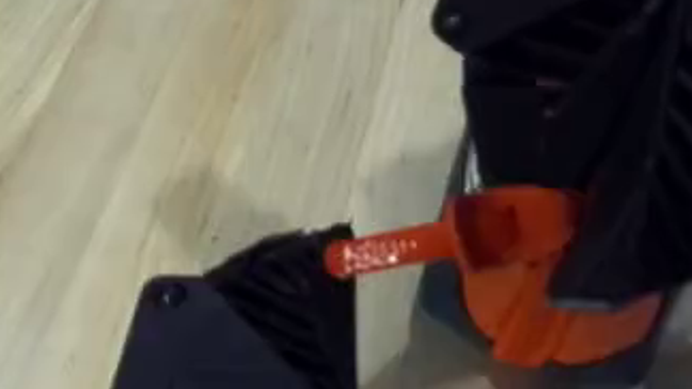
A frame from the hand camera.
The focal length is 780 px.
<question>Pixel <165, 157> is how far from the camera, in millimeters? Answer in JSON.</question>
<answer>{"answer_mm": 311}</answer>
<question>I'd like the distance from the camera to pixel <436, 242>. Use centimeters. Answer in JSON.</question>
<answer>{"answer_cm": 17.3}</answer>
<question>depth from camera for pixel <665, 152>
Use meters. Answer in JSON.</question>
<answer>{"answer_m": 0.143}</answer>
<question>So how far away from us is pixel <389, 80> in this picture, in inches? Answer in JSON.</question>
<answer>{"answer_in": 12.8}</answer>
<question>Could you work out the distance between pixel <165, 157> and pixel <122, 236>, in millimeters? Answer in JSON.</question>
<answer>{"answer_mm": 37}</answer>
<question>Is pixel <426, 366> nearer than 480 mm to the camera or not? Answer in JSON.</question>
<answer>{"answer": true}</answer>
